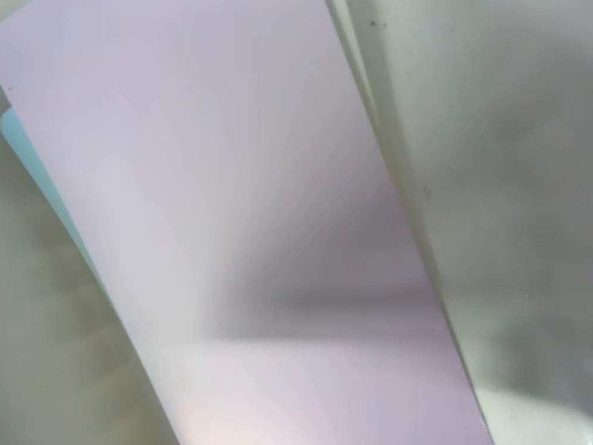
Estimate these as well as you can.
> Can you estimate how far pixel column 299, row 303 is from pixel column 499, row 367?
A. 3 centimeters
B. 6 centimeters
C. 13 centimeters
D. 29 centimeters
B
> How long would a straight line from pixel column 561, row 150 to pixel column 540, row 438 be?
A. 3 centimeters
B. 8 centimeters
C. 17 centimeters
B
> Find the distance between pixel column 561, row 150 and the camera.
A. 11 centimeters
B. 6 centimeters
A
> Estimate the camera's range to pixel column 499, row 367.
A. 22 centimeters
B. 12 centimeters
B
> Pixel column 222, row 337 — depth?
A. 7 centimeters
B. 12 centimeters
B
